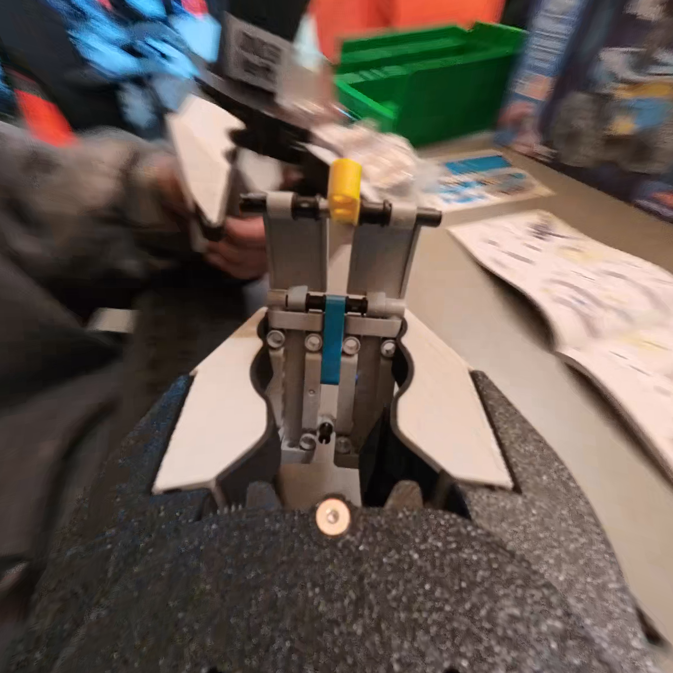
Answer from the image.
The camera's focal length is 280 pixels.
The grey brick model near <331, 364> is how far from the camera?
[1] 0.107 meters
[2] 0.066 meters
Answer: 1
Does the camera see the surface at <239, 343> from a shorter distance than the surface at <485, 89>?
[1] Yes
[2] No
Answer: 1
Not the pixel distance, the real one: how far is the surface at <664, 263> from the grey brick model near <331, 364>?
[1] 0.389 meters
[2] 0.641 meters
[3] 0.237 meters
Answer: 1
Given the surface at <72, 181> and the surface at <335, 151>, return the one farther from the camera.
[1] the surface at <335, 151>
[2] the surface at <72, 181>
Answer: 2
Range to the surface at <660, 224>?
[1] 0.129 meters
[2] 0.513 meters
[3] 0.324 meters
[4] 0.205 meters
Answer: 3
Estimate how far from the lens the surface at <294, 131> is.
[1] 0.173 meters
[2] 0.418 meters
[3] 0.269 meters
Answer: 1
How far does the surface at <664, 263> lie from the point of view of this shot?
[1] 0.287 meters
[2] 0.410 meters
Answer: 1
